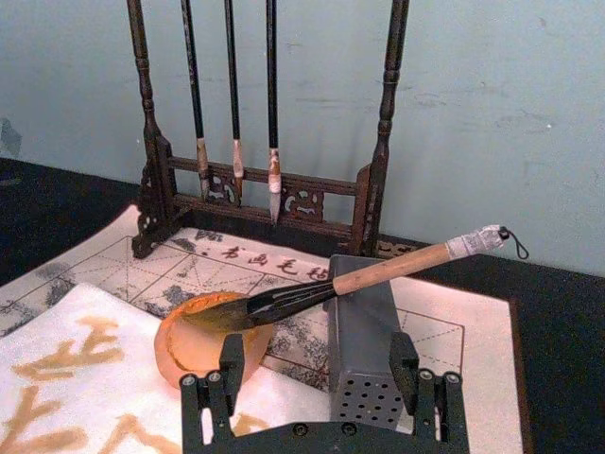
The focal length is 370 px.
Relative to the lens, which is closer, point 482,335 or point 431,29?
point 482,335

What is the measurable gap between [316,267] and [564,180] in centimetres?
27.6

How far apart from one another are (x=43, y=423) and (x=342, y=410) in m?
0.203

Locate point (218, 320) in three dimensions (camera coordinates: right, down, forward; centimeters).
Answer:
(-6.5, 7.5, 29.9)

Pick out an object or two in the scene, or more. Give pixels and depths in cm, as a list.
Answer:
- brush [350,280]: 26.3 cm
- block [364,335]: 23.9 cm
- inkstone [199,341]: 30.1 cm

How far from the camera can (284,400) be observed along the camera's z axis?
0.268m

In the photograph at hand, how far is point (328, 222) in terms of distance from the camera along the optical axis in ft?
1.258

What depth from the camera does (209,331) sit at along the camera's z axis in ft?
1.007

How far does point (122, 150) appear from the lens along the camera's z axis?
621 millimetres

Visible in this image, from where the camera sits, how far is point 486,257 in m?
0.439

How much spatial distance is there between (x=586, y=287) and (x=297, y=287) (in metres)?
0.323

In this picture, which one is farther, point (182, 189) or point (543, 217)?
point (182, 189)

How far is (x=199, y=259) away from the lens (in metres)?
0.430

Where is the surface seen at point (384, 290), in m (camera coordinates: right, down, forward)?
(0.064, 0.048, 0.284)

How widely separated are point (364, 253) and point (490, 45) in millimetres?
235

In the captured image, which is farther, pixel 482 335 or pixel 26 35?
pixel 26 35

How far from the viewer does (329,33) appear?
411 millimetres

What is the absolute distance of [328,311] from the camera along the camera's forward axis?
1.047 feet
